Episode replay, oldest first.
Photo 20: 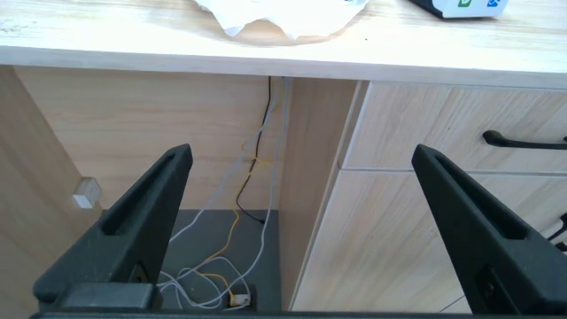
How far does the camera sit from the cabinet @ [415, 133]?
It's about 35.2 centimetres away.

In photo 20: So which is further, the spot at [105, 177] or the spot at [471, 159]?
The spot at [105, 177], it's more distant.

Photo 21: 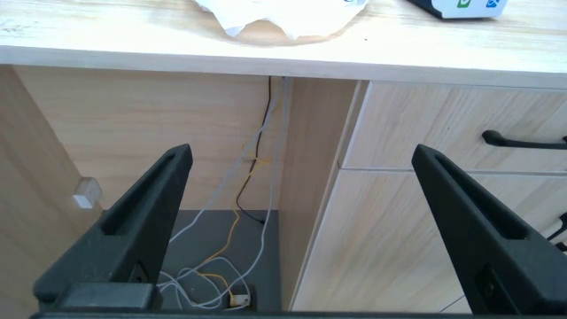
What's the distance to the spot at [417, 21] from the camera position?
Roughly 33.6 centimetres from the viewpoint.

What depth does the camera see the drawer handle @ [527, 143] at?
It's 35.7 centimetres away.

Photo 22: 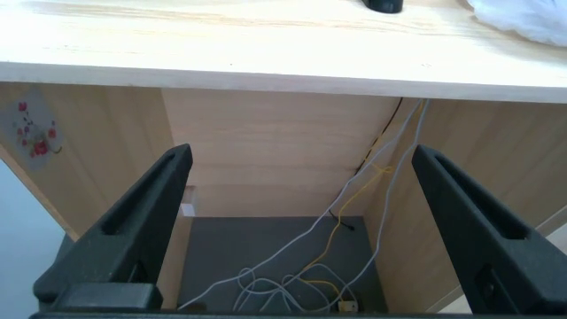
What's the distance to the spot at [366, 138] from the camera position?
Estimated at 88.9 centimetres.

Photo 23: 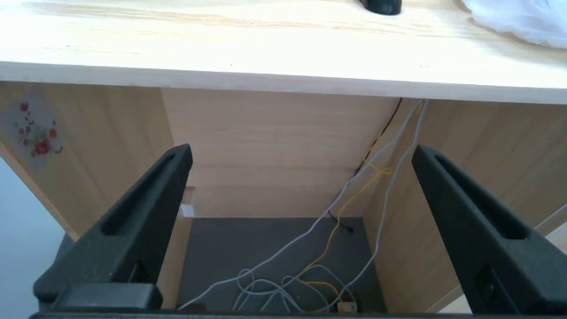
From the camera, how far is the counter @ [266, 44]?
The counter @ [266, 44] sits about 28.3 centimetres away.

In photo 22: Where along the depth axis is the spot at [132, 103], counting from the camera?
I'd say 56.8 centimetres.

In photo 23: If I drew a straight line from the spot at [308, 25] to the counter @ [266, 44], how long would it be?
7.2 centimetres

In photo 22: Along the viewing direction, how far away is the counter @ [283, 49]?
Close to 27.9 centimetres.

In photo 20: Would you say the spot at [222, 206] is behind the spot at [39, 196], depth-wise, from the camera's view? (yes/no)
Yes.

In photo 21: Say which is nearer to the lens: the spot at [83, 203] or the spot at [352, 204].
The spot at [352, 204] is closer.

